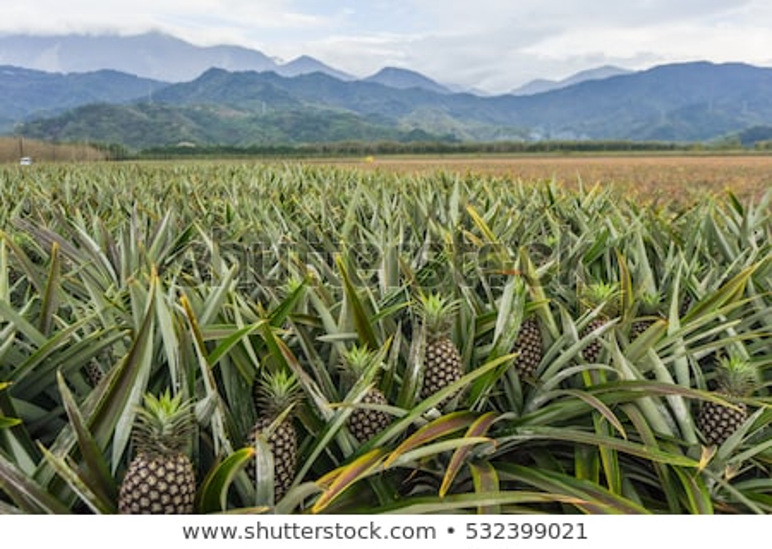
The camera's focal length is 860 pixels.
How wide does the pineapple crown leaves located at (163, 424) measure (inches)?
4.1 inches
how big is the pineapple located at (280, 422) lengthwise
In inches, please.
9.7 inches
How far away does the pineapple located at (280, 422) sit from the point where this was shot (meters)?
1.664 meters
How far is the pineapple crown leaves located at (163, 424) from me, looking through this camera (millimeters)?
1504 millimeters
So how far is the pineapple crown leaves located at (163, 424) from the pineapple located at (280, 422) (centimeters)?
24.5 centimeters
